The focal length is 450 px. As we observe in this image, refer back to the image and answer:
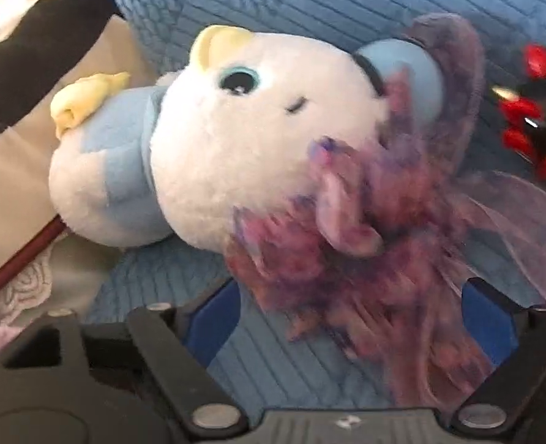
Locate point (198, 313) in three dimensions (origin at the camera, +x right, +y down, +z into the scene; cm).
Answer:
(-1.8, 2.2, 10.6)

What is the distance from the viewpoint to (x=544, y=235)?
0.650 ft

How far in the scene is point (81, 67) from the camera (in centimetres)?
32.5

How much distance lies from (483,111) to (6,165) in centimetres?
32.5

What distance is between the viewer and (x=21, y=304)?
0.951ft

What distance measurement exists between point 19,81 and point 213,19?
6.34 inches

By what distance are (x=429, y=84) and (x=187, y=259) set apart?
192 mm

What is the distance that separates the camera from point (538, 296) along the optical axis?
0.187 m

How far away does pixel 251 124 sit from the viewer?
0.208 m

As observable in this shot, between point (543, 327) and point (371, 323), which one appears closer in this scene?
point (543, 327)

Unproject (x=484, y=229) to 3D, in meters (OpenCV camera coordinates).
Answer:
(0.107, 0.005, 0.211)

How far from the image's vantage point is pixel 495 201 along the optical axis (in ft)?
0.697

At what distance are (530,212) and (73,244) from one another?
12.45 inches

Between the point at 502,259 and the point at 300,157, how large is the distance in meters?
0.113

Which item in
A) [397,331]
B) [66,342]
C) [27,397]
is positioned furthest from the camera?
[397,331]

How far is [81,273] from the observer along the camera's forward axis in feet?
1.095

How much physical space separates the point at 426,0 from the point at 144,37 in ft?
0.701

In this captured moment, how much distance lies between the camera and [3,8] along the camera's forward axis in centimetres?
34.6

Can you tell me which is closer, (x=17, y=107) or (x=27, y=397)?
(x=27, y=397)

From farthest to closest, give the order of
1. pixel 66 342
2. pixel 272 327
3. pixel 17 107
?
pixel 17 107 > pixel 272 327 > pixel 66 342

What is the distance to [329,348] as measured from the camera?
8.79 inches

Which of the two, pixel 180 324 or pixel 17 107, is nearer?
pixel 180 324

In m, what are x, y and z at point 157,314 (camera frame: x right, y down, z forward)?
(-0.026, 0.020, 0.095)
